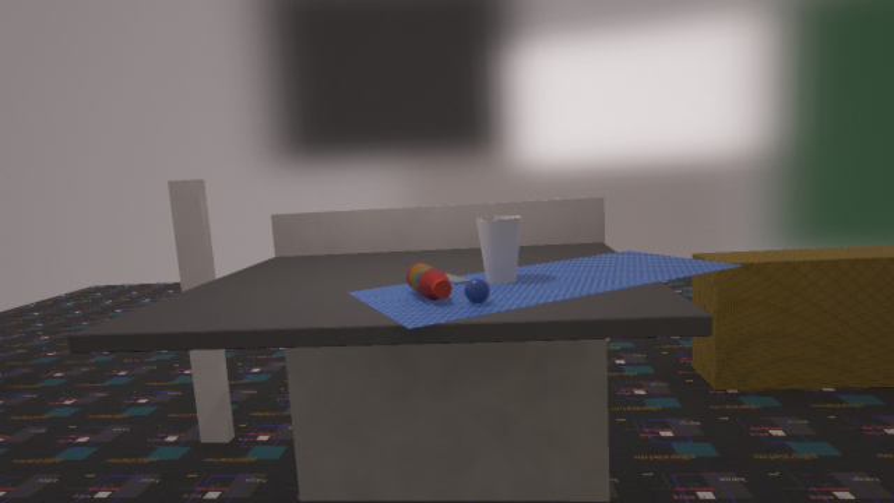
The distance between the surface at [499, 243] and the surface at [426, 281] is 176 mm.
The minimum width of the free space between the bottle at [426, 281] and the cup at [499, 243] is 102 mm.
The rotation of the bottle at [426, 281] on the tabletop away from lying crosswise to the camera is 71 deg.
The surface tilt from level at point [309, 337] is 90 deg.
